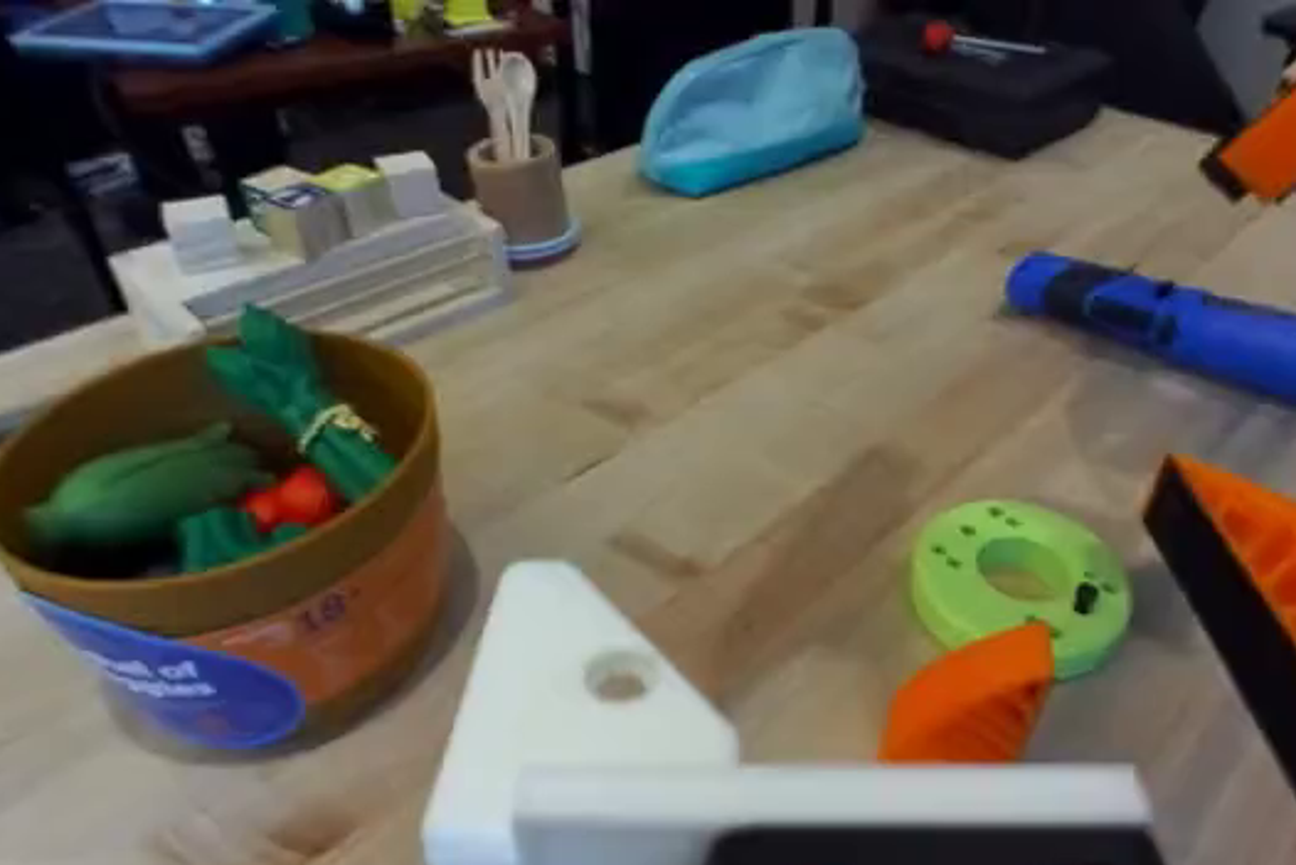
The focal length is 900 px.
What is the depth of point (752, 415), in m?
0.484
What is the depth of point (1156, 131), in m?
0.857
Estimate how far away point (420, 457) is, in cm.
29.7
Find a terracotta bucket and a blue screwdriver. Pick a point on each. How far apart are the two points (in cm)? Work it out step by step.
Terracotta bucket: at (250, 651), depth ≈ 27.6 cm
Blue screwdriver: at (1257, 346), depth ≈ 49.0 cm
Gap in the image plane ≈ 45.2 cm
Depth gap = 49.0 - 27.6 = 21.4 cm
Straight-line distance = √(gap in the image plane² + depth gap²) = √(45.2² + 21.4²) = 50.0 cm
